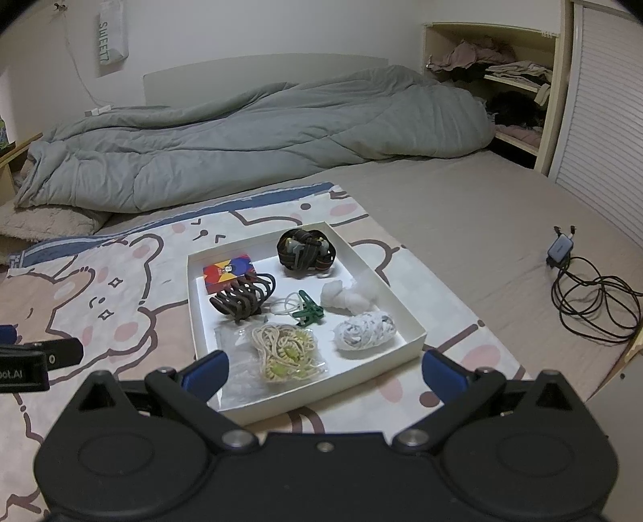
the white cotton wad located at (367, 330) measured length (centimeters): 8.1
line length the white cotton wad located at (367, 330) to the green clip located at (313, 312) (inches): 3.5
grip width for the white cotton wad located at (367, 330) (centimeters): 4.5
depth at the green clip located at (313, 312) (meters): 0.425
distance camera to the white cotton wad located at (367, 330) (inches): 14.6
